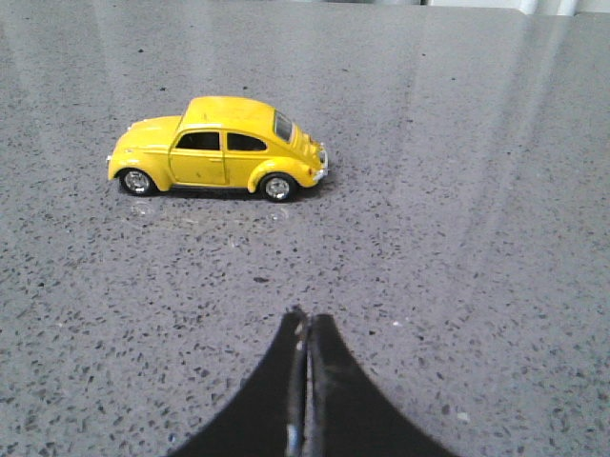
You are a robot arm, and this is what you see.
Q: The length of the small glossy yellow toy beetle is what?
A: 105 millimeters
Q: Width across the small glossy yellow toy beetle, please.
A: 45 millimeters
